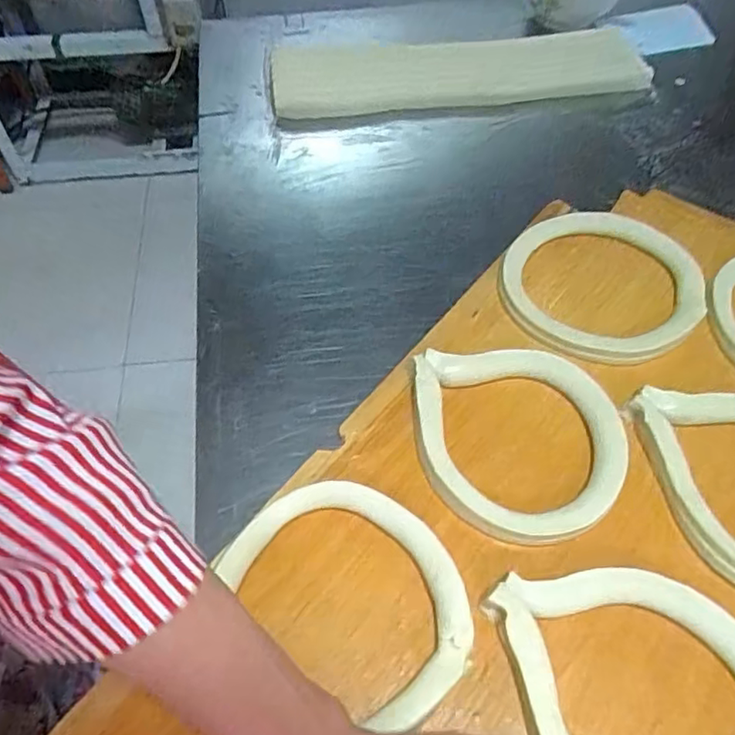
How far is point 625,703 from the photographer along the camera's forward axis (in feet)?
1.270

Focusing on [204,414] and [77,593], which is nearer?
[77,593]

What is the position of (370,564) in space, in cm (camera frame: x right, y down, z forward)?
(0.2, 13.4, 42.3)

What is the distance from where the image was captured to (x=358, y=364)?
529mm

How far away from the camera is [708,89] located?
807 millimetres

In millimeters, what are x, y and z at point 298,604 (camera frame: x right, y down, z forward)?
(-46, 157, 412)

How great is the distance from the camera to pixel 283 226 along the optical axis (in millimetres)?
659

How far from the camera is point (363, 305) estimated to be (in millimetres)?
570

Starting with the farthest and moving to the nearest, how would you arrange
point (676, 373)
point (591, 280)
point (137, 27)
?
point (137, 27) → point (591, 280) → point (676, 373)

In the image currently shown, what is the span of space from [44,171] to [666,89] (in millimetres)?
2044

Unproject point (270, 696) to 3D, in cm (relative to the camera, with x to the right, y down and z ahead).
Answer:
(-4.6, 15.5, 29.3)

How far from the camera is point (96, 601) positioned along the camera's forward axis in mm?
260

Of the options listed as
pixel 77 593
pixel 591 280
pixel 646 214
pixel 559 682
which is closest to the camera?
pixel 77 593

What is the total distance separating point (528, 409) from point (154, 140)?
1.895 metres

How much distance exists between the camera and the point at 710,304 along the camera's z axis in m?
0.563

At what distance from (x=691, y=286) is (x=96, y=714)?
573 mm

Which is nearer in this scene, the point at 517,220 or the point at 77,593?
the point at 77,593

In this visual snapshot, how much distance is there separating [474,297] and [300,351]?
17.2cm

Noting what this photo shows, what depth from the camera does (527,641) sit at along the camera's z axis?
389mm

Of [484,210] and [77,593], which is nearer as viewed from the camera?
[77,593]

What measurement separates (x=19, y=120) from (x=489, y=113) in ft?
6.507

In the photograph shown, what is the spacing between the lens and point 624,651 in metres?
0.401

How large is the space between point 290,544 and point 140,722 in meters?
0.133
